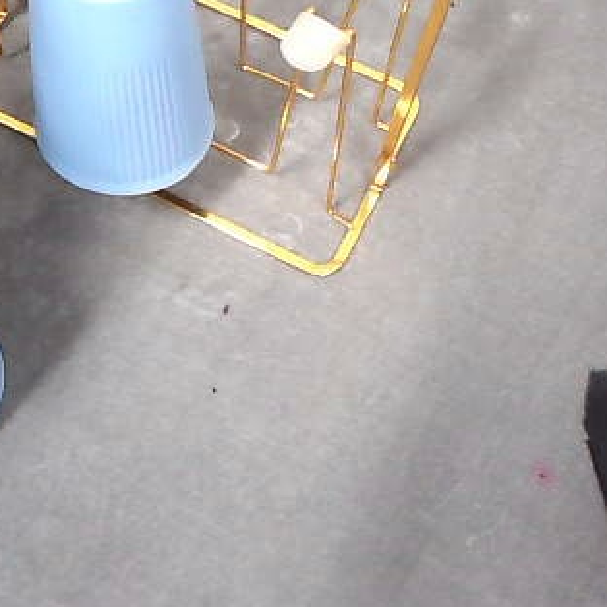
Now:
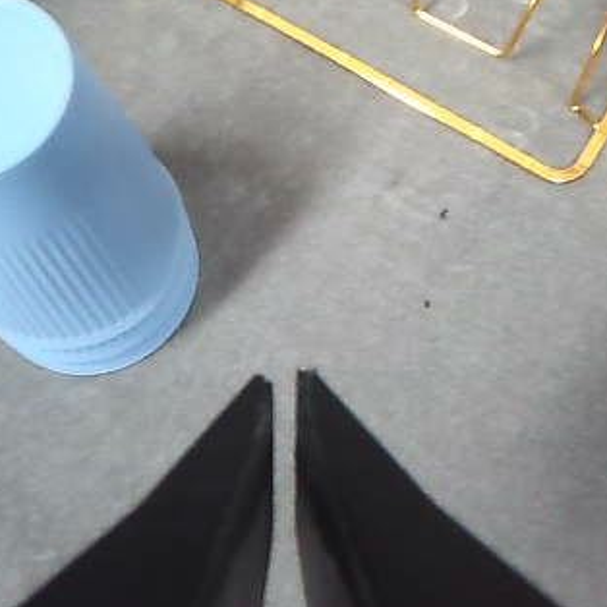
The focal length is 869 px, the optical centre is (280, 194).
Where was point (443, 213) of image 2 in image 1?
[226, 309]
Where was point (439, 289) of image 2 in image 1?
[224, 375]
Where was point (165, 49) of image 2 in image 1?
out of view
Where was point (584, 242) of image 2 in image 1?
[344, 324]
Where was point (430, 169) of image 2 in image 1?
[212, 271]
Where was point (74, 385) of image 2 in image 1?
out of view
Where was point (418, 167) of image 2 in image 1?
[202, 270]
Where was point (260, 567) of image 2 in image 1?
on the gripper
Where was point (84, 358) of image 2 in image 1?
out of view
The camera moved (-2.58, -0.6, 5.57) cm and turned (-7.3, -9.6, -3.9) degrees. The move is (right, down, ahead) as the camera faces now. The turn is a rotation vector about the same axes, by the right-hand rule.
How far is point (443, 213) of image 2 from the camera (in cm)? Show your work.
Same point in image 1: (226, 309)
Lens distortion: small
Corrected for the turn = (226, 309) rotated by (7.3, 9.6, 3.9) degrees = (368, 199)
Disparity in x = 368 - 443 = -75 px
Pixels from centre = 368 - 280 = 88 px
Depth = (focal length · move right - pixels from centre · move ahead) / disparity = (869 · (-2.58) - 88 · 5.57) / (-75) = (-2242.02 - 490.16) / (-75) = -2732.18 / (-75) = 36.4 cm
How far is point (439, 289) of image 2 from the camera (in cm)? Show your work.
Same point in image 1: (224, 375)
Lens distortion: small
Corrected for the turn = (224, 375) rotated by (7.3, 9.6, 3.9) degrees = (361, 263)
Disparity in x = 361 - 439 = -78 px
Pixels from centre = 361 - 280 = 81 px
Depth = (focal length · move right - pixels from centre · move ahead) / disparity = (869 · (-2.58) - 81 · 5.57) / (-78) = (-2242.02 - 451.17) / (-78) = -2693.19 / (-78) = 34.5 cm
